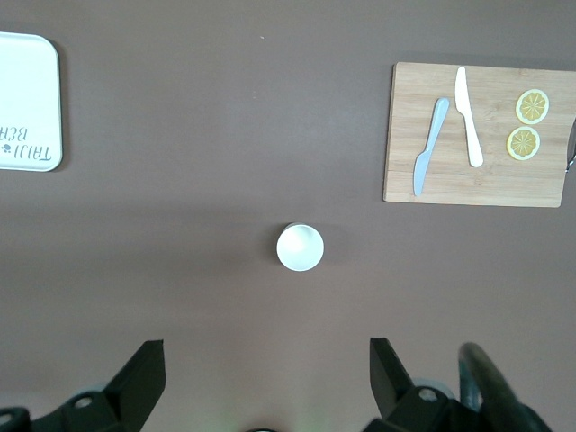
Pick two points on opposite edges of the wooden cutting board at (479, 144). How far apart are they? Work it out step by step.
Physical size ≈ 24.2 cm
Opposite edges: (477, 205), (483, 67)
Apparent size = √((483 − 477)² + (205 − 67)²) = 138 px
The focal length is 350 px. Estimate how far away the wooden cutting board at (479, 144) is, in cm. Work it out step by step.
Distance from the camera = focal length × physical size / apparent size = 350 × 24.2 / 138 = 61.4 cm
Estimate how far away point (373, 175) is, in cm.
63.2
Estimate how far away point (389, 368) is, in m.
0.121
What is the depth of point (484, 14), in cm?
59.4
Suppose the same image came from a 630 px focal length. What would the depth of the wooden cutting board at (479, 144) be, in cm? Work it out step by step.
Distance from the camera = focal length × physical size / apparent size = 630 × 24.2 / 138 = 110.5 cm
